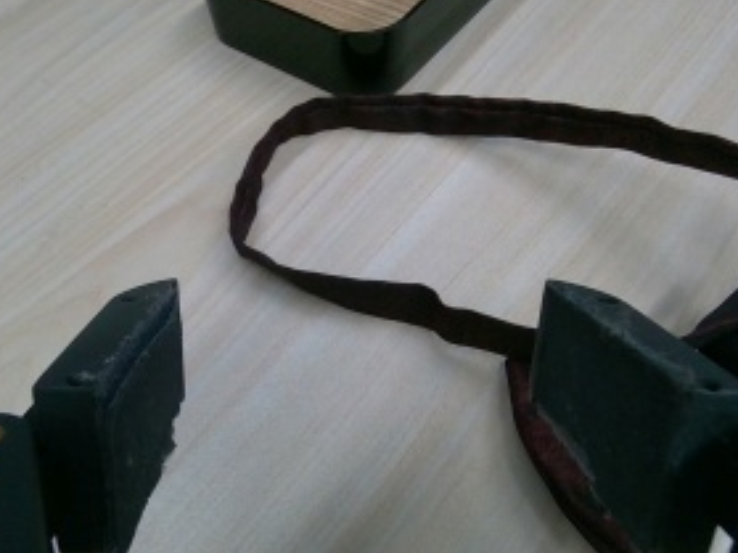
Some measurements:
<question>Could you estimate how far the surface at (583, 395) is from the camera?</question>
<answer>Depth: 8.9 cm.</answer>
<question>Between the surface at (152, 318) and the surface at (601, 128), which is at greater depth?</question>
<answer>The surface at (601, 128) lies farther out.</answer>
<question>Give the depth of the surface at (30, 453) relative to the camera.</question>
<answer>It's roughly 5.9 cm from the lens.</answer>
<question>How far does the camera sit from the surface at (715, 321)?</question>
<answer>Its depth is about 14.0 cm.</answer>
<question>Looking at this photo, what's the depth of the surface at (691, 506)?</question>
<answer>Its depth is about 7.4 cm.</answer>
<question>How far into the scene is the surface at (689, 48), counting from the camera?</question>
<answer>23.3 cm or so.</answer>
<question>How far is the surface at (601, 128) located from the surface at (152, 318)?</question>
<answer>Somewhere around 16.9 cm.</answer>
